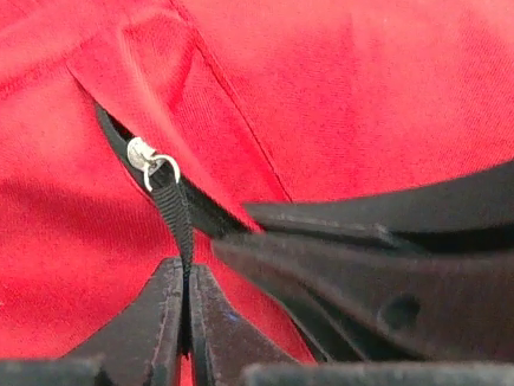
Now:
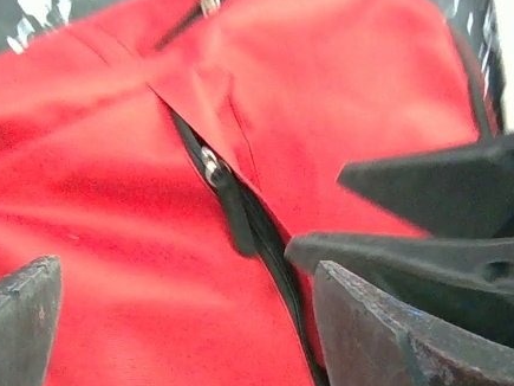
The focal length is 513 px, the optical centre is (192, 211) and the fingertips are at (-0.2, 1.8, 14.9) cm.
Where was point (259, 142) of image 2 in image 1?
[251, 98]
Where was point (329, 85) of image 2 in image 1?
out of view
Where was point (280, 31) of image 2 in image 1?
out of view
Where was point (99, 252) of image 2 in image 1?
[38, 317]
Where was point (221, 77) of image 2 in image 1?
[162, 21]
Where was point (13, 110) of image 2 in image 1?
out of view
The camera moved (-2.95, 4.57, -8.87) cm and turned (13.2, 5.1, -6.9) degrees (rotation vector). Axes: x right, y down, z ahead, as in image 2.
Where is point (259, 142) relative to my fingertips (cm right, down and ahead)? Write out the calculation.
Match in image 1: (251, 98)
Lens distortion: small
Corrected for the turn = (251, 98) rotated by (-13.2, -5.1, 6.9) degrees = (210, 223)
Disparity in y = 223 - 142 = 81 px
Pixels from centre = 223 - 211 = 12 px
Depth = (focal length · move down - pixels from centre · move ahead) / disparity = (513 · 4.57 - 12 · (-8.87)) / 81 = (2344.41 - (-106.44)) / 81 = 2450.85 / 81 = 30.3 cm
Right of the camera = (x - centre x) · depth / focal length = (259 - 192) · 30.3 / 513 = 4.0 cm
Down from the camera = (y - centre y) · depth / focal length = (142 - 211) · 30.3 / 513 = -4.1 cm
From the fingertips = (right, down, depth) - fingertips = (4.0, -4.1, 30.3) - (-0.2, 1.8, 14.9) = (4.2, -5.9, 15.4) cm
Between the fingers? no
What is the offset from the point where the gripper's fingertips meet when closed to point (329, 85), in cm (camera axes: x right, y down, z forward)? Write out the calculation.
Match in image 1: out of view, so can't triangulate
Depth by eye ≈ 32.4 cm
Right of the camera = (x - centre x) · depth / focal length = (329 - 192) · 32.4 / 513 = 8.7 cm
Down from the camera = (y - centre y) · depth / focal length = (85 - 211) · 32.4 / 513 = -8.0 cm
From the fingertips = (right, down, depth) - fingertips = (8.7, -8.0, 32.4) - (-0.2, 1.8, 14.9) = (8.9, -9.8, 17.5) cm
Between the fingers? no
